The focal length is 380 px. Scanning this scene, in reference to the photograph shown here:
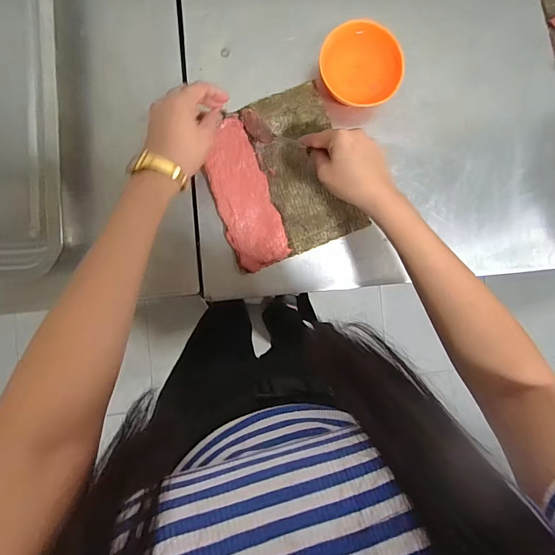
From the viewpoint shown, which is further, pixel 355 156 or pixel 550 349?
pixel 550 349

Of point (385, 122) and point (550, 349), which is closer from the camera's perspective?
point (385, 122)

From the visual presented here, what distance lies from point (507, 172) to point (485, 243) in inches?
4.18

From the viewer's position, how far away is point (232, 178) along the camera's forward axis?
46.4cm

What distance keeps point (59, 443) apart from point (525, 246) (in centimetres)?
56.2

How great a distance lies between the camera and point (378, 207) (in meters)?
0.361

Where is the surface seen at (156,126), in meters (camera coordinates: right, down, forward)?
(-0.114, -0.144, 0.344)

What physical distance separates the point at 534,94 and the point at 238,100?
416 mm

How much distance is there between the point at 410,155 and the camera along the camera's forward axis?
1.610 ft

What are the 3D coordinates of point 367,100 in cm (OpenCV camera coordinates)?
(12.0, -23.7, 46.9)

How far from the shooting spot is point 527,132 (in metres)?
0.498

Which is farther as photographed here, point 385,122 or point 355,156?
point 385,122

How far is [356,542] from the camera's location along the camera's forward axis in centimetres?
18.0

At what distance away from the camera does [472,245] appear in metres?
0.507

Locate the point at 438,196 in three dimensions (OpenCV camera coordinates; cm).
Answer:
(22.1, -11.4, 49.8)

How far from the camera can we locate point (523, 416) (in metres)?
0.296

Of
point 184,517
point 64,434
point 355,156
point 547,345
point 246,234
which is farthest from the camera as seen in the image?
point 547,345

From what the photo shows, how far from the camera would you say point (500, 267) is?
0.512 m

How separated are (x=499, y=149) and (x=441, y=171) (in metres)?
0.094

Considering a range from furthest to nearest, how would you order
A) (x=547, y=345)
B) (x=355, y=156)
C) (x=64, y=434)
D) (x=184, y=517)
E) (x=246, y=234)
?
(x=547, y=345) → (x=246, y=234) → (x=355, y=156) → (x=64, y=434) → (x=184, y=517)

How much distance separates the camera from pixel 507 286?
4.225ft

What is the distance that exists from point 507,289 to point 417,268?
3.749ft

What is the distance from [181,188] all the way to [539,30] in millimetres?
551
